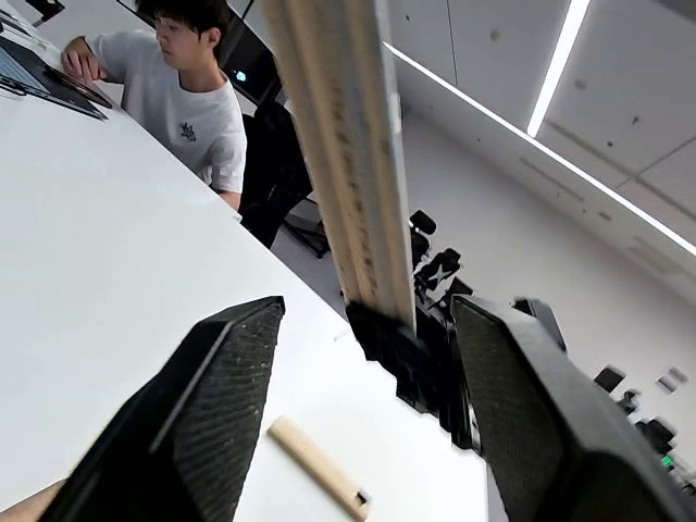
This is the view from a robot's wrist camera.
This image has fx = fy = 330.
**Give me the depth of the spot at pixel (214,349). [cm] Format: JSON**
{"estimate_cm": 6.5}

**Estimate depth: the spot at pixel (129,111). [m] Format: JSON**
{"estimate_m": 0.963}

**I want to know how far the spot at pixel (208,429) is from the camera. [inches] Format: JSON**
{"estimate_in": 2.4}

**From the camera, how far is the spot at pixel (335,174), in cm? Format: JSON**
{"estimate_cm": 13.4}

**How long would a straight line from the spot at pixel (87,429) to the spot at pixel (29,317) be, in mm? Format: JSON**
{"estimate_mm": 118}

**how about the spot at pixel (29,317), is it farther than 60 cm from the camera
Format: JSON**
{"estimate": false}

